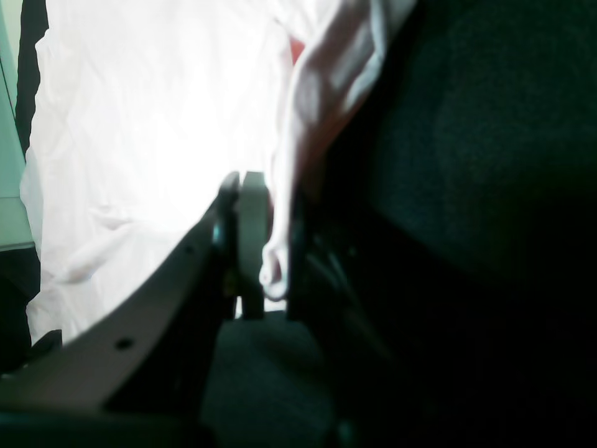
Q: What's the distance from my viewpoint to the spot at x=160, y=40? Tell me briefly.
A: Somewhere near 202 millimeters.
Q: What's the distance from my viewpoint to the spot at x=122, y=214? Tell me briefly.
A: Somewhere near 261 millimeters.
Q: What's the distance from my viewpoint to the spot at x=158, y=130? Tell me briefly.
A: Somewhere near 214 millimeters.
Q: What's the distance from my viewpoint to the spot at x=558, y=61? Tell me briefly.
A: Somewhere near 86 millimeters.
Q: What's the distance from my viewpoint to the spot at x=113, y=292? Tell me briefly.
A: Somewhere near 300 millimeters.
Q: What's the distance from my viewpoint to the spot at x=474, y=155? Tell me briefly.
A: Somewhere near 100 millimeters.
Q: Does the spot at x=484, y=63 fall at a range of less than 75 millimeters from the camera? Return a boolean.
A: False
